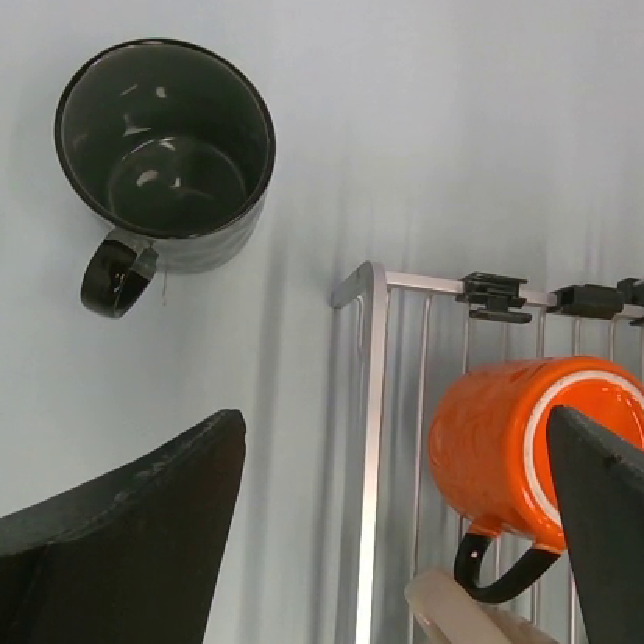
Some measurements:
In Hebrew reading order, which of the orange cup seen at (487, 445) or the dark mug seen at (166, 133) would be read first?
The orange cup
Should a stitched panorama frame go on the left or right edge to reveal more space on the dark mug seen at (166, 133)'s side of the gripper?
Left
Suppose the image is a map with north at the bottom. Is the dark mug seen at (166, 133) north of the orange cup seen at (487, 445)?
No
